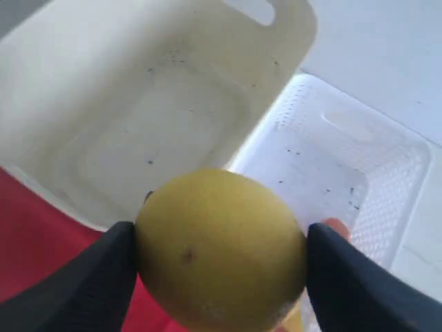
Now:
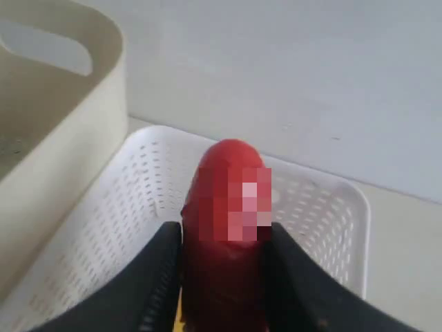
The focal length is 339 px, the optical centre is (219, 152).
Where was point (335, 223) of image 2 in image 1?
[404, 163]
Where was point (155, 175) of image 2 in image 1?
[290, 104]
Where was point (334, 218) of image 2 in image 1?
[405, 160]
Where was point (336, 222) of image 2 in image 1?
[405, 162]
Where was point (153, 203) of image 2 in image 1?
[278, 121]
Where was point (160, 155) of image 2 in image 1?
[300, 93]
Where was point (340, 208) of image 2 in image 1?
[412, 155]
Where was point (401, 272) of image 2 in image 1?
[430, 203]
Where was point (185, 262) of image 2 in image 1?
on the gripper
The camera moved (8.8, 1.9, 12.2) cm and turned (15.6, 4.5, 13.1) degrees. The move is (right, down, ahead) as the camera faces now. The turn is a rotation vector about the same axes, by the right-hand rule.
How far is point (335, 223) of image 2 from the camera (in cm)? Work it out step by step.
In image 1: (404, 163)
Lens distortion: small
Without the rotation = (404, 163) rotated by (-15.6, -4.5, -13.1) degrees = (384, 216)
Shift in x = 384 − 335 = 49 px
Pixels from centre = 384 − 219 = 165 px
Depth = (focal length × move right − pixels from centre × move ahead) ÷ shift = (339 × 8.8 − 165 × 12.2) ÷ 49 = (2983.2 − 2013) ÷ 49 = 970.2 ÷ 49 = 19.8 cm
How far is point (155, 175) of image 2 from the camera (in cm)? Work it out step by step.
In image 1: (290, 104)
Lens distortion: small
Without the rotation = (290, 104) rotated by (-15.6, -4.5, -13.1) degrees = (260, 185)
Shift in x = 260 − 155 = 105 px
Pixels from centre = 260 − 219 = 41 px
Depth = (focal length × move right − pixels from centre × move ahead) ÷ shift = (339 × 8.8 − 41 × 12.2) ÷ 105 = (2983.2 − 500.2) ÷ 105 = 2483 ÷ 105 = 23.6 cm
